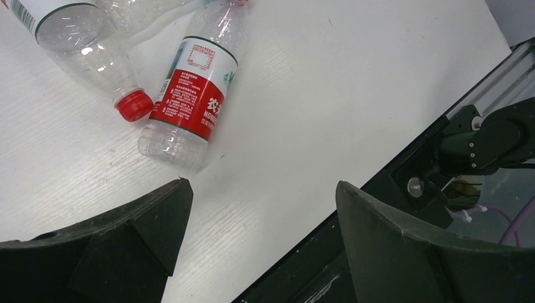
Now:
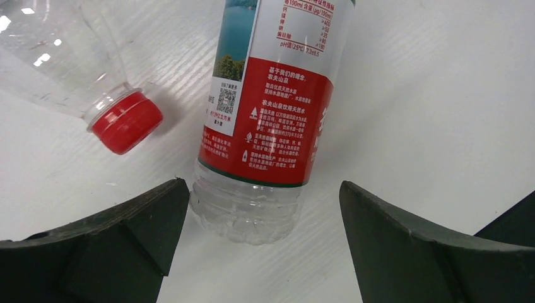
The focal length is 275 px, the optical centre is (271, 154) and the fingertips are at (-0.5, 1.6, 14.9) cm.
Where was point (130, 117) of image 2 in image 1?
[136, 100]
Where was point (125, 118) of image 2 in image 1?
[133, 101]
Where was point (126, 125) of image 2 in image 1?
[133, 104]
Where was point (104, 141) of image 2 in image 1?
[121, 112]
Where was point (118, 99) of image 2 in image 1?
[131, 91]
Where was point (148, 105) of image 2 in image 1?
[146, 97]
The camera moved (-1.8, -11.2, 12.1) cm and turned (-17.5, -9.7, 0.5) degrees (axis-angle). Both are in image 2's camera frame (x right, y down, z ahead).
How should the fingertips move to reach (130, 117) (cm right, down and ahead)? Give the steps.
In image 1: (136, 100)
Lens distortion: small
With the camera's turn undone = (136, 100) rotated by (17.5, 9.7, -0.5) degrees = (178, 12)
Disparity in y = 12 - 117 = -105 px
Pixels from centre = 12 - 154 = -142 px
Depth = (focal length * move down - pixels from centre * move ahead) / disparity = (275 * (-11.2) - (-142) * 12.1) / (-105) = (-3080 - (-1718.2)) / (-105) = -1361.8 / (-105) = 13.0 cm
Right of the camera = (x - centre x) * depth / focal length = (130 - 271) * 13.0 / 275 = -6.7 cm
Down from the camera = (y - centre y) * depth / focal length = (117 - 154) * 13.0 / 275 = -1.7 cm
From the fingertips = (right, down, depth) - fingertips = (-6.7, -1.7, 13.0) - (-0.5, 1.6, 14.9) = (-6.2, -3.3, -1.9) cm
Would the fingertips close on that exact spot? no
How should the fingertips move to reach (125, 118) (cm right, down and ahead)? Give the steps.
In image 1: (133, 101)
Lens distortion: small
With the camera's turn undone = (133, 101) rotated by (17.5, 9.7, -0.5) degrees = (175, 14)
Disparity in y = 14 - 118 = -104 px
Pixels from centre = 14 - 154 = -140 px
Depth = (focal length * move down - pixels from centre * move ahead) / disparity = (275 * (-11.2) - (-140) * 12.1) / (-104) = (-3080 - (-1694)) / (-104) = -1386 / (-104) = 13.3 cm
Right of the camera = (x - centre x) * depth / focal length = (125 - 271) * 13.3 / 275 = -7.1 cm
Down from the camera = (y - centre y) * depth / focal length = (118 - 154) * 13.3 / 275 = -1.7 cm
From the fingertips = (right, down, depth) - fingertips = (-7.1, -1.7, 13.3) - (-0.5, 1.6, 14.9) = (-6.6, -3.3, -1.6) cm
Would the fingertips close on that exact spot? no
